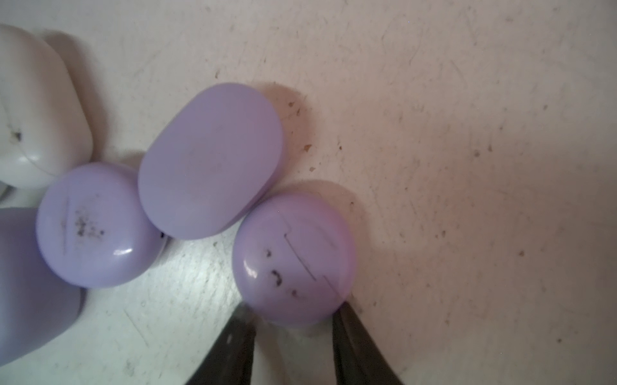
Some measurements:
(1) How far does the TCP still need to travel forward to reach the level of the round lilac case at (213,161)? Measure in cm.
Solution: 1.4 cm
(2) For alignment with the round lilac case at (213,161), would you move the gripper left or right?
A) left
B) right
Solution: A) left
